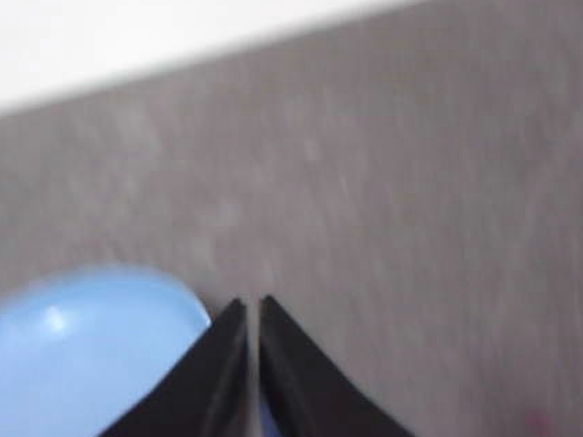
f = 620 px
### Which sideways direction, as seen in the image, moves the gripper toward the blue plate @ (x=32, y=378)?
left

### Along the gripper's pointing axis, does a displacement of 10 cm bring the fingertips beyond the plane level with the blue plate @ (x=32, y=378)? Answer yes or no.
no

